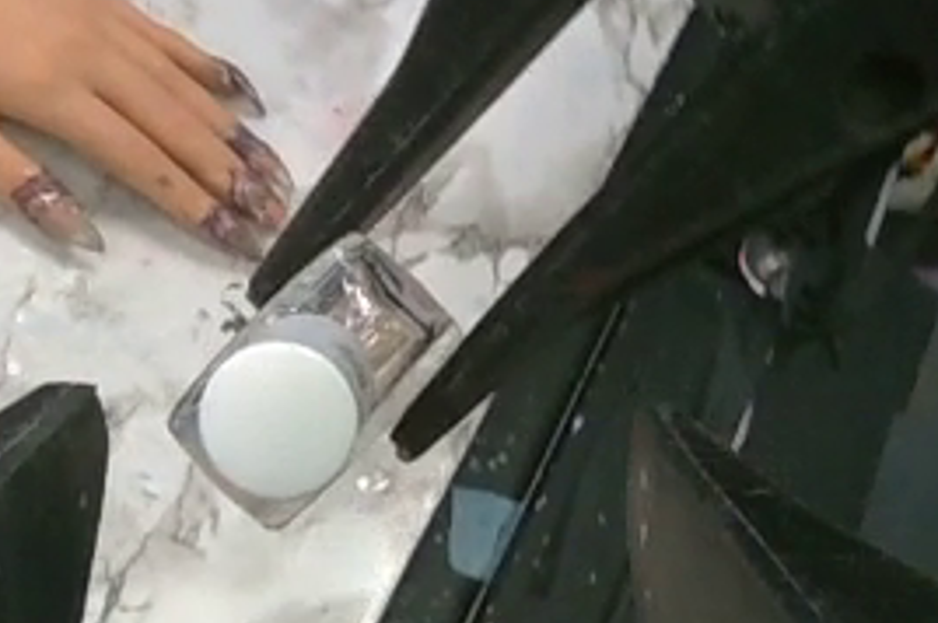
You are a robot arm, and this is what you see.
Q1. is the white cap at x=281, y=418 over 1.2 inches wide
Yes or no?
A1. no

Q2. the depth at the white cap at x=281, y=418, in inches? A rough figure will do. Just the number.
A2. 5

